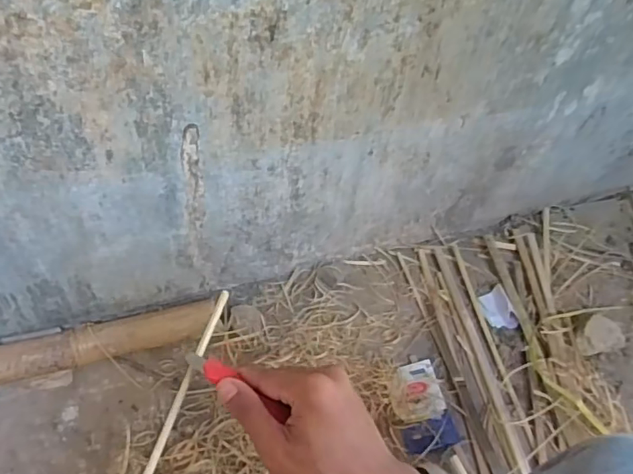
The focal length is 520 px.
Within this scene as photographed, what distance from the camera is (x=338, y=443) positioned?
344 mm

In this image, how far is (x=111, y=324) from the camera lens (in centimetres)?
86.3

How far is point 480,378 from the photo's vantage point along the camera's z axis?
897mm

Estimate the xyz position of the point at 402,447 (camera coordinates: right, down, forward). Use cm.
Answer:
(13.7, 33.9, 83.1)

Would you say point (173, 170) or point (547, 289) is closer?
point (173, 170)

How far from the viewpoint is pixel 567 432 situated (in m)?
0.830

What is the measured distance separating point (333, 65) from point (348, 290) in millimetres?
465

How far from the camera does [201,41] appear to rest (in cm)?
62.0

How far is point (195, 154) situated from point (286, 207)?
202 millimetres

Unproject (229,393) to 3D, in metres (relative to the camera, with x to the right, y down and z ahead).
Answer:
(-0.062, 0.111, 0.365)

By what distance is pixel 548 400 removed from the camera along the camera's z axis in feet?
2.818

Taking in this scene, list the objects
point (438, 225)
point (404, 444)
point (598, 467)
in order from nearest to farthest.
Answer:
1. point (598, 467)
2. point (404, 444)
3. point (438, 225)

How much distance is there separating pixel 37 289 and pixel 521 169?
36.23 inches

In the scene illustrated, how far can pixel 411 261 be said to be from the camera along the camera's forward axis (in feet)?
3.531

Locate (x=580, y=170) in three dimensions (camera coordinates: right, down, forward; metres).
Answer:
(0.572, -0.145, 1.124)

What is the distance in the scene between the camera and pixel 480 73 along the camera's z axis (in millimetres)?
816

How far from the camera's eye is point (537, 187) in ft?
3.659

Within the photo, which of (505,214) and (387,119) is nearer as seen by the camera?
(387,119)

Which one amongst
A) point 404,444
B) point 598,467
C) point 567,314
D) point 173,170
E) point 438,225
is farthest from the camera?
point 438,225

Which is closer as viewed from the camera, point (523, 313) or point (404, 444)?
point (404, 444)

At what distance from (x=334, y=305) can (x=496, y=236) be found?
41.8cm

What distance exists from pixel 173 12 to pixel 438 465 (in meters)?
0.755

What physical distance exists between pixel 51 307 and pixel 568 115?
38.93 inches
